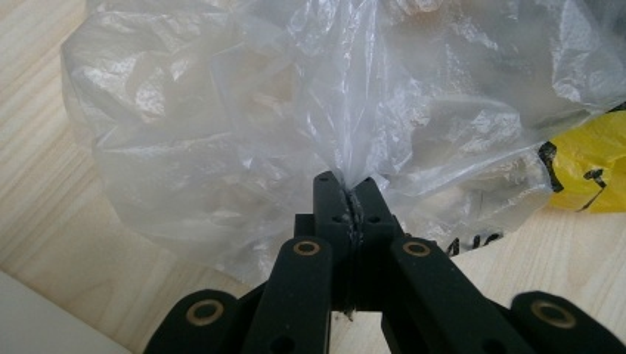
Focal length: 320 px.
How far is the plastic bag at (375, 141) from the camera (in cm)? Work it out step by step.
Real span ≈ 17.4 cm
Endpoints: (81, 141), (544, 141)
Span in the image = 544 − 81 = 463 px
Distance from the camera = focal length × real span / span in the image = 320 × 17.4 / 463 = 12.0 cm
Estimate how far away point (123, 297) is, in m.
0.121
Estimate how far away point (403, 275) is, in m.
0.064
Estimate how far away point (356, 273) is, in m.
0.078
